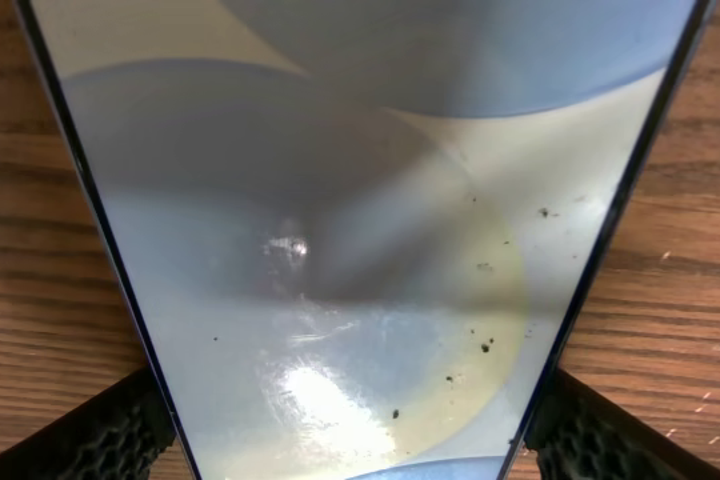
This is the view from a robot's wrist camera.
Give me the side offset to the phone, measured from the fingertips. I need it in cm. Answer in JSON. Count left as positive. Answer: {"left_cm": -0.5}
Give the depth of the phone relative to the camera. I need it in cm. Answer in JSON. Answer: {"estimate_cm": 6.1}
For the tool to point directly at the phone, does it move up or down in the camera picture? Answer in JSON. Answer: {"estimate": "up"}
